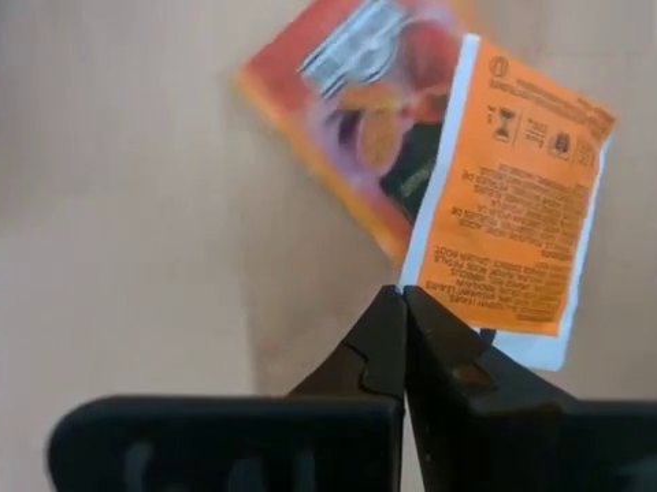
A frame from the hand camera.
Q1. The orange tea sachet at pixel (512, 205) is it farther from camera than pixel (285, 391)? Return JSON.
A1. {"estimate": false}

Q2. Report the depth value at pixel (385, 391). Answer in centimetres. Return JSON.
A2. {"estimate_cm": 6.1}

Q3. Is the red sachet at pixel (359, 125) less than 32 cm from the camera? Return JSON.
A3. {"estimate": true}

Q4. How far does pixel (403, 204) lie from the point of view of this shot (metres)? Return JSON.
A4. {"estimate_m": 0.139}

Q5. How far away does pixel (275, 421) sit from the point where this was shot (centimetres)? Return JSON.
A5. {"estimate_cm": 3.5}

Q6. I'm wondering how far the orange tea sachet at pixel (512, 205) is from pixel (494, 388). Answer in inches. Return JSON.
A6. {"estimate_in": 2.7}

